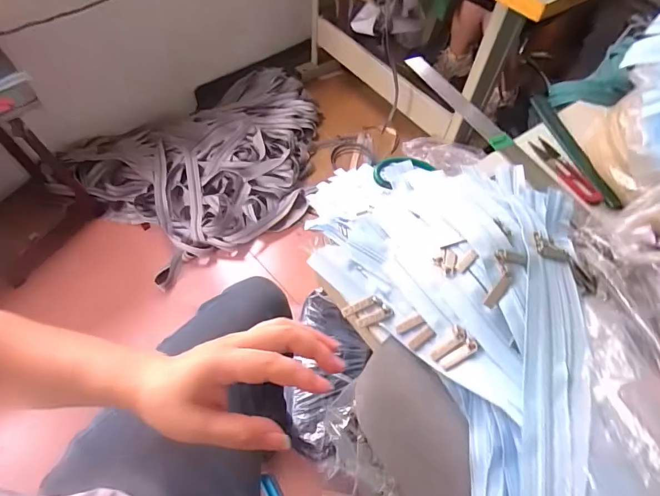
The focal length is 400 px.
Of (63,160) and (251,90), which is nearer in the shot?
(63,160)

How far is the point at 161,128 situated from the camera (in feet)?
4.599

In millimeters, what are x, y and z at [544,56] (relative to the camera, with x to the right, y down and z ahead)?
(935, -834, 1740)

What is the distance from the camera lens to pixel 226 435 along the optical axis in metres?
0.285

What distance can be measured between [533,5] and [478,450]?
31.82 inches

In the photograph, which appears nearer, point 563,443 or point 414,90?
point 563,443

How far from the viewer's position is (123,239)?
125.8cm

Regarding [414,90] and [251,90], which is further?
[251,90]

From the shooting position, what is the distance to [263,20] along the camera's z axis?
1.389 metres

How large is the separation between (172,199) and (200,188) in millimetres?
100

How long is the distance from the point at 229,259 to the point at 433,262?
966mm

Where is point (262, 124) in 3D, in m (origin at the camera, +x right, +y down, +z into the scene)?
(-0.242, -0.442, 1.430)

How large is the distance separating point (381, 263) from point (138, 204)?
1087 mm

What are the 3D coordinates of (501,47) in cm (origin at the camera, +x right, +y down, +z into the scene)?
(44.5, -51.8, 103.3)

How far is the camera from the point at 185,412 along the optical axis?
0.946ft

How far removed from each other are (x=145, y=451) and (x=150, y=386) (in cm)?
19.7

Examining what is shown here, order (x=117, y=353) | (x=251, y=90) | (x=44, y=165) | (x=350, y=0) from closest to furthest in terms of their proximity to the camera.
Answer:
(x=117, y=353), (x=44, y=165), (x=350, y=0), (x=251, y=90)

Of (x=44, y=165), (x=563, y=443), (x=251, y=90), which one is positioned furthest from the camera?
(x=251, y=90)

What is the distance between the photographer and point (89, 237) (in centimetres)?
124.2

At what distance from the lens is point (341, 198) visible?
110.9 cm

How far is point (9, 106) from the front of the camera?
0.831 meters

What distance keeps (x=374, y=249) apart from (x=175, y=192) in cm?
103.4

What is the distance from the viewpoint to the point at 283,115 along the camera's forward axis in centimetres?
143.5
